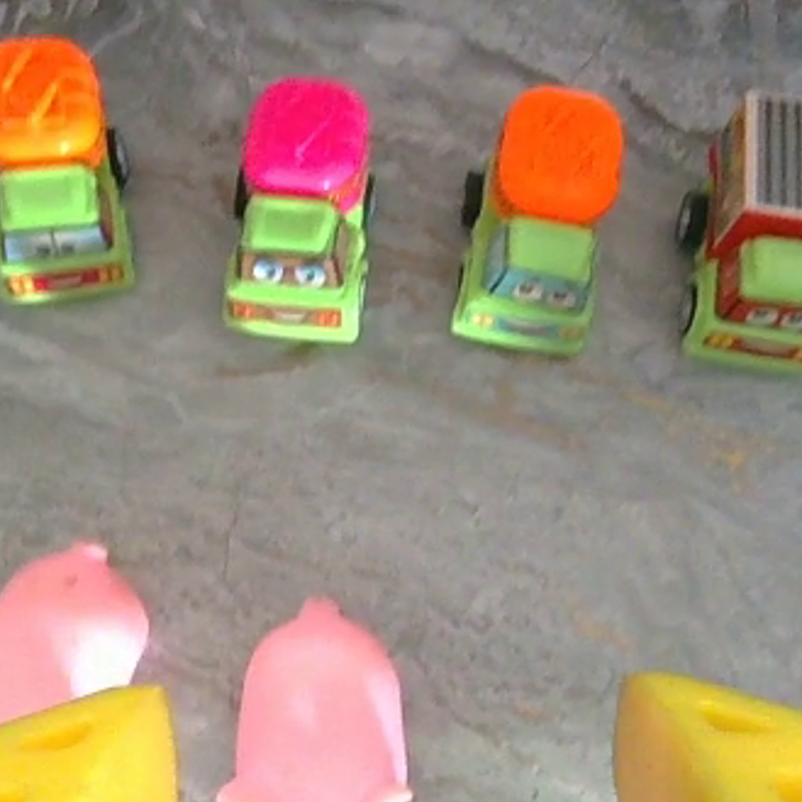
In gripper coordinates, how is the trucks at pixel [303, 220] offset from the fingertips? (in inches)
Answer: left: 0.7, up: 0.7, forward: 4.6
